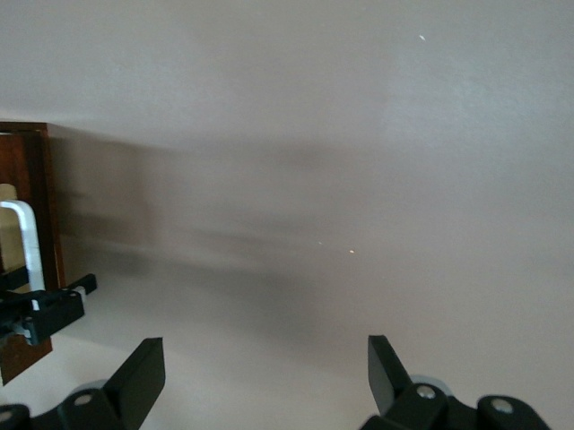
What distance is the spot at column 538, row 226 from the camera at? 40.9 centimeters
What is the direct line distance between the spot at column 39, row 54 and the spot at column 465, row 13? 59.8 centimeters
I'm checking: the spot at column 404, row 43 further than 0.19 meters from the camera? yes
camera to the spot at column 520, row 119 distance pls 38.8 centimeters
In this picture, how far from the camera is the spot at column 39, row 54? 52.9 centimeters
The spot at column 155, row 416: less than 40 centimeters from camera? no
